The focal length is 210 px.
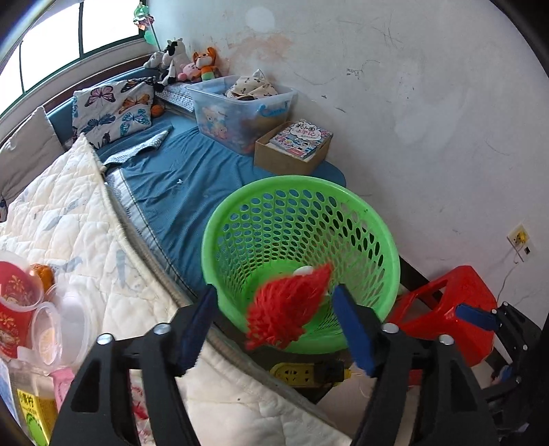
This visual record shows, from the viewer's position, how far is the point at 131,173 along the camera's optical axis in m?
0.699

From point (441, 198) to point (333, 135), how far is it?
0.503 m

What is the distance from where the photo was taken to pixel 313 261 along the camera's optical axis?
467mm

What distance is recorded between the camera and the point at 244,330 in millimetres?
196

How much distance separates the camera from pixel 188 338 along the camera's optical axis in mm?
70

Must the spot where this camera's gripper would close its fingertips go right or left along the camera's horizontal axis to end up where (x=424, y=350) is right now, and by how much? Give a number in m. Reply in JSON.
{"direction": "right", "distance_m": 0.062}

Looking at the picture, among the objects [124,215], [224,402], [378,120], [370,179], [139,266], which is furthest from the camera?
[370,179]

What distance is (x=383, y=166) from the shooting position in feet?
2.328

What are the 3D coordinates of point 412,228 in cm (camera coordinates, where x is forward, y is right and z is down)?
(75.4, 58.7, -2.1)

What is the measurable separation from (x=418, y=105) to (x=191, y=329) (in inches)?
31.27

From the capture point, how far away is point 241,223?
33.6 centimetres

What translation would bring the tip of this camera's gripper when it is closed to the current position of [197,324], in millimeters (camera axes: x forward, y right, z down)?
(-50, -33, 4)

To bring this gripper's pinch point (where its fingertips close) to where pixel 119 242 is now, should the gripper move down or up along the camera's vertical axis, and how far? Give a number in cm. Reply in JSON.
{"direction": "up", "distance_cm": 2.5}

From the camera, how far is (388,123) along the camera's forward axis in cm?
59.3

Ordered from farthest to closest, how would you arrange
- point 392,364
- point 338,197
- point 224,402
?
point 338,197 → point 224,402 → point 392,364

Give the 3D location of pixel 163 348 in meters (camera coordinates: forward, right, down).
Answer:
(0.062, -0.041, 0.042)

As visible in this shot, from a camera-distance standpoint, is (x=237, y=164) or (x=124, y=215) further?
(x=237, y=164)

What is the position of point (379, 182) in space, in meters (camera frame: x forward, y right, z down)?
(0.762, 0.428, -0.207)

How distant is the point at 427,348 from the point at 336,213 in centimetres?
31.4

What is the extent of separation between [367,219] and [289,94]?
25.90 inches

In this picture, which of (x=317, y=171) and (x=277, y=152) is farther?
(x=317, y=171)

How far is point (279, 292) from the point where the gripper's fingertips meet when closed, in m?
0.053

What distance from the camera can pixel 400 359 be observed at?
5.5 cm

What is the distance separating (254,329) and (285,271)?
32.3 cm

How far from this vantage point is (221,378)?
0.137 metres

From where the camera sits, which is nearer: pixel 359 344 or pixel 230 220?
pixel 359 344

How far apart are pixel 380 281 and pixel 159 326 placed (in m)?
0.286
